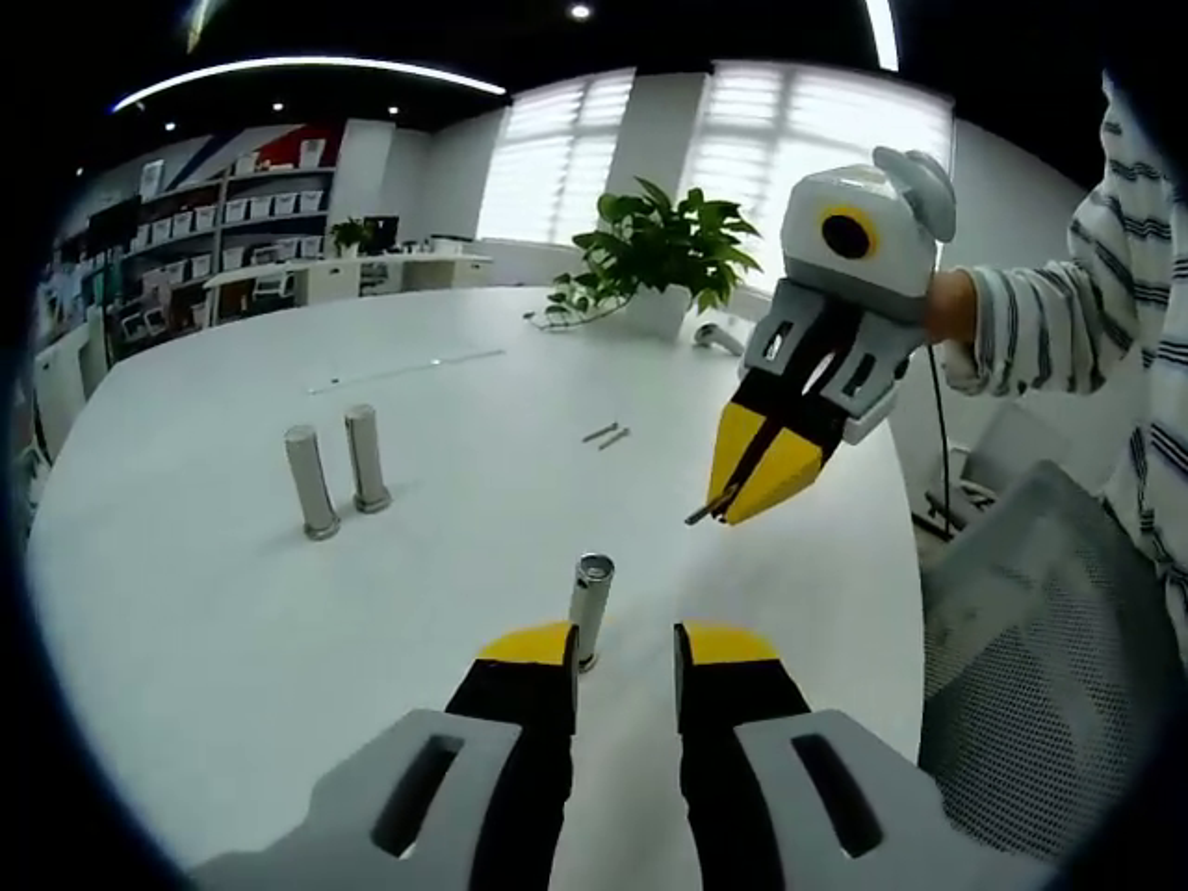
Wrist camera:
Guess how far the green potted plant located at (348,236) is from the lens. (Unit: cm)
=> 220.4
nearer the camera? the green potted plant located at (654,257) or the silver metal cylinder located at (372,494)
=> silver metal cylinder
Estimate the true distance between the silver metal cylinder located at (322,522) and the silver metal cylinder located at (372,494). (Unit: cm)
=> 4.0
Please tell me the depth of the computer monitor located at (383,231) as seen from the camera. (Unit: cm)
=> 262.9
